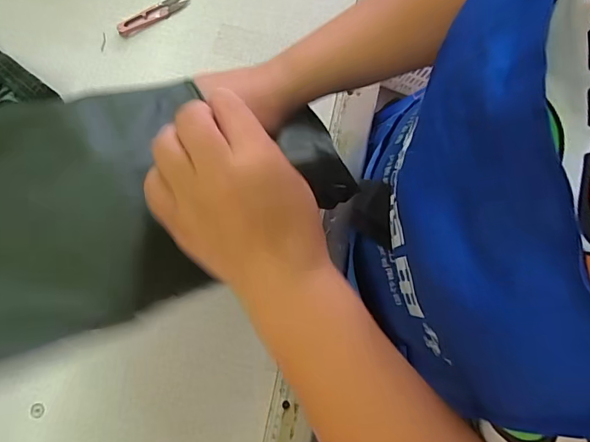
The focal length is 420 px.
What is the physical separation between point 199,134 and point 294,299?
0.104m

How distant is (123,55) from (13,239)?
343mm

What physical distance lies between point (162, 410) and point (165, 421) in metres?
0.012

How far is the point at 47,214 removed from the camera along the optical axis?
0.242 meters

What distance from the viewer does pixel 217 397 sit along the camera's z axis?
18.28 inches

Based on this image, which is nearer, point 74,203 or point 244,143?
point 244,143

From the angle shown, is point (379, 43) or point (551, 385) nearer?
point (551, 385)

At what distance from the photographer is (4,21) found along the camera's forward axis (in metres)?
0.482

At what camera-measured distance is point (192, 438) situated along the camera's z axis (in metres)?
0.458

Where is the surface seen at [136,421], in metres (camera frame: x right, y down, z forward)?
(-0.173, 0.212, 0.450)

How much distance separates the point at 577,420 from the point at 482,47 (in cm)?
15.3

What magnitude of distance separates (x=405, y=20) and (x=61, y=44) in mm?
433

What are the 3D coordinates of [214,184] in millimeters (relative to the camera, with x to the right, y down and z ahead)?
(-42, -19, 211)

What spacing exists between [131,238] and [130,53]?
0.350 metres

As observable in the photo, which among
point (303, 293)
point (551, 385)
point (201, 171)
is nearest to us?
point (551, 385)

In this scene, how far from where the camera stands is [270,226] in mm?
217

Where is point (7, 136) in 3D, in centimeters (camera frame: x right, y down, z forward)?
(-20.4, -6.0, 26.5)

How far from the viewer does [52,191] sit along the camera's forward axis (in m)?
0.248

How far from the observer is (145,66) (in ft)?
1.612

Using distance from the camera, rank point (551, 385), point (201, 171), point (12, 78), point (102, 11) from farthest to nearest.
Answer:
point (102, 11)
point (12, 78)
point (201, 171)
point (551, 385)

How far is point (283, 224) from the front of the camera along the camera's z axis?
218 millimetres

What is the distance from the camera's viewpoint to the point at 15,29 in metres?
0.482

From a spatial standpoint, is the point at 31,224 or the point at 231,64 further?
the point at 231,64
